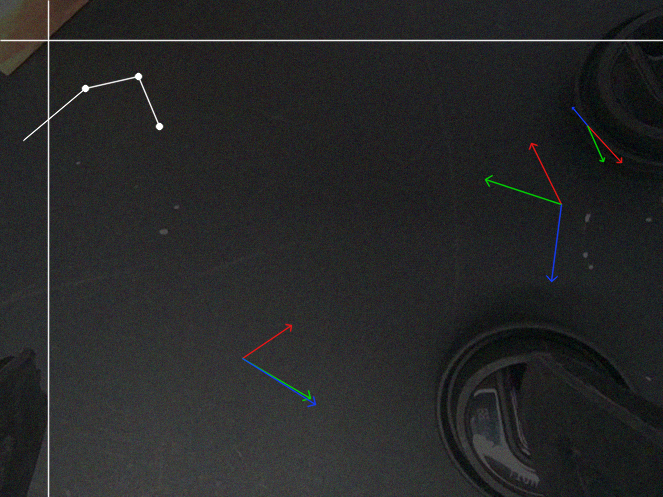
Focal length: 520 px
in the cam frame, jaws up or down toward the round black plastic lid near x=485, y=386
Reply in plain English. Go down to aim at the round black plastic lid near x=485, y=386.
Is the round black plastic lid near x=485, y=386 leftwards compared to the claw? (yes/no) No.
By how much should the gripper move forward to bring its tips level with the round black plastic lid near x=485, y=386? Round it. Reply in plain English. The round black plastic lid near x=485, y=386 is 0.11 m ahead.
